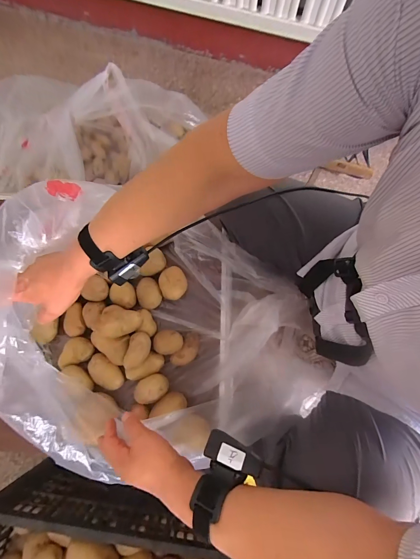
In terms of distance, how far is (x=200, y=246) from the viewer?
57.4 cm

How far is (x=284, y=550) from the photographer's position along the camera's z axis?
0.805 ft

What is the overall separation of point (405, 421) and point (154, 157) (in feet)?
2.666

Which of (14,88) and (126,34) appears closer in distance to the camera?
(14,88)

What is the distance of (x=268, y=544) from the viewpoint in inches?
10.05

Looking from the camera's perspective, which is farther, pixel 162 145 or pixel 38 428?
pixel 162 145

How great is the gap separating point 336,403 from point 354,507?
151mm

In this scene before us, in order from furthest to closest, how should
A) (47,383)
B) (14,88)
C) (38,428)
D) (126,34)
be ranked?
(126,34), (14,88), (47,383), (38,428)

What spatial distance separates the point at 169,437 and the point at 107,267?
12.89 inches

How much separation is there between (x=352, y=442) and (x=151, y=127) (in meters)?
0.855

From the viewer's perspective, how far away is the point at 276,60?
3.824ft

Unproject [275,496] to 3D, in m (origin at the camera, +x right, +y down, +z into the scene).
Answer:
(0.069, 0.228, 0.288)

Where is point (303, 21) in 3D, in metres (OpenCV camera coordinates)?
(0.305, -0.845, 0.896)

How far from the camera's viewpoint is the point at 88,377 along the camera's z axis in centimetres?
52.7

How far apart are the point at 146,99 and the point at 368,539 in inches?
39.63

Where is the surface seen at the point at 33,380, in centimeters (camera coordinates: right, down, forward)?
(-27.8, 16.0, 43.2)

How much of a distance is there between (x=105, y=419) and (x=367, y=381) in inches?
17.31

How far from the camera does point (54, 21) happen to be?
5.139 feet

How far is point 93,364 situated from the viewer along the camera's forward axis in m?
0.527

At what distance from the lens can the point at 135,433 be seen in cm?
36.6

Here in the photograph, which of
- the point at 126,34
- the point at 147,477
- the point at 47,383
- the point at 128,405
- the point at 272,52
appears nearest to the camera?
the point at 147,477

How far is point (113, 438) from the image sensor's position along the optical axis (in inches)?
15.88
